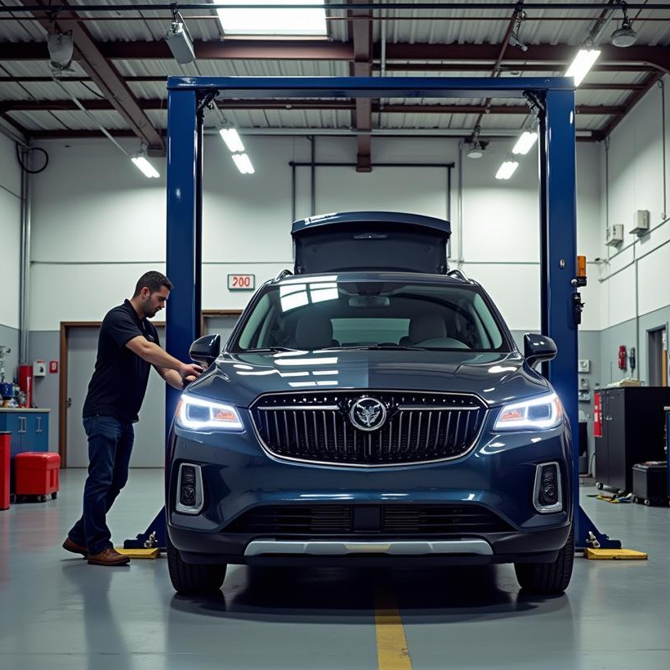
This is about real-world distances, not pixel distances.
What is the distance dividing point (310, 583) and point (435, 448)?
51.4 inches

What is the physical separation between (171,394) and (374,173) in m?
11.4

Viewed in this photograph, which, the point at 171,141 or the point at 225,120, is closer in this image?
the point at 171,141

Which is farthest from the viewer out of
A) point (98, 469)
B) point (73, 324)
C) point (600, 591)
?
point (73, 324)

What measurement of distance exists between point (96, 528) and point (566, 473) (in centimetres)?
290

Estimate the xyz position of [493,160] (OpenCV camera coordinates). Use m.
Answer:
(2.90, -3.18, 16.20)

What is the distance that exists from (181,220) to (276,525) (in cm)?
266

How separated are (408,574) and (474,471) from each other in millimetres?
1411

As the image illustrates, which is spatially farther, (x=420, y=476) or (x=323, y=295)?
(x=323, y=295)

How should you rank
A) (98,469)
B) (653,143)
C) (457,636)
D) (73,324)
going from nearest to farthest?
(457,636), (98,469), (653,143), (73,324)

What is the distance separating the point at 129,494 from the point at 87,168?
27.4ft

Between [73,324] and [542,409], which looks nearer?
[542,409]

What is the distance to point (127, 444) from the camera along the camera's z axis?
17.9 ft

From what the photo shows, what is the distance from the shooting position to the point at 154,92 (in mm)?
14432

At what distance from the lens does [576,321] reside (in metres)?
5.62

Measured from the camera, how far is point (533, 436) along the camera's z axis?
143 inches

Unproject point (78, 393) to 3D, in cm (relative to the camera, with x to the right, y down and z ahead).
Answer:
(-470, 107, 1640)

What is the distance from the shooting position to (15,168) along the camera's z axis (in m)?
16.0

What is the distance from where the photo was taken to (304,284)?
4943mm

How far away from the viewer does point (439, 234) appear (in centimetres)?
711

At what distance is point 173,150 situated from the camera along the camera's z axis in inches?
226

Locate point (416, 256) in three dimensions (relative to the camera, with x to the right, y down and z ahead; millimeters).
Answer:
(651, -623, 7090)

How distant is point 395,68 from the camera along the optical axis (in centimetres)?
1301
